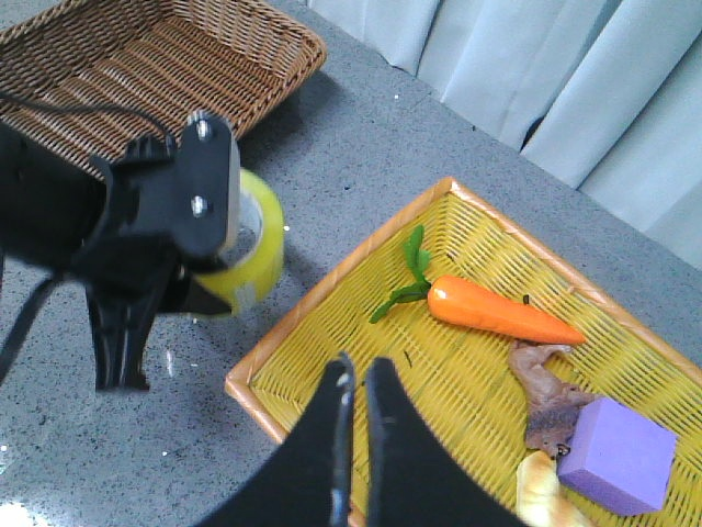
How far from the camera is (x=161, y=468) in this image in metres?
0.40

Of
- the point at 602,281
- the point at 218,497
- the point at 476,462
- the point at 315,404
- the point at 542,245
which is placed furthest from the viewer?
the point at 602,281

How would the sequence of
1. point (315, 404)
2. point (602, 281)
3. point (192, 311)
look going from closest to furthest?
point (315, 404), point (192, 311), point (602, 281)

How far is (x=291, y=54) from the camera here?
59.3cm

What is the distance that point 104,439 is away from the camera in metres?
0.40

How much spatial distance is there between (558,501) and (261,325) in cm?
26.9

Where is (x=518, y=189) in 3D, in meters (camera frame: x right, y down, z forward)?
(0.184, -0.071, 0.607)

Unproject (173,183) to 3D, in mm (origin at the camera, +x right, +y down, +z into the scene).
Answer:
(-86, -32, 255)

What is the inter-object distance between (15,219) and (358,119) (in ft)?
1.46

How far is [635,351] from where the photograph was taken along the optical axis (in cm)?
45.6

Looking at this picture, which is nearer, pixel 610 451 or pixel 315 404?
pixel 315 404

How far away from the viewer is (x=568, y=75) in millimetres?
534

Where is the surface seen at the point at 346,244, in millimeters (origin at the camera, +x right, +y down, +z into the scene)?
(-9, -8, 529)

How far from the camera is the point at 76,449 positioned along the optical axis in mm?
396

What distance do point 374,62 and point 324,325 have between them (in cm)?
39.0

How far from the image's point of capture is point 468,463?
0.43 m

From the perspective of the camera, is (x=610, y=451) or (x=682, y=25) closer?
(x=610, y=451)

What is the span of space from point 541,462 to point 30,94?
1.891 ft

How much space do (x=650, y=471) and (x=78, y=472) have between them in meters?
0.41

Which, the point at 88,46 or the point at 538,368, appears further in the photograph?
the point at 88,46

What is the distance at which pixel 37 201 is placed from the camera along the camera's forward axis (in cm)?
23.1

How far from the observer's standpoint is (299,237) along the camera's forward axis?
0.52m

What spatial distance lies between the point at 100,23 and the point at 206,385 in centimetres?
40.2
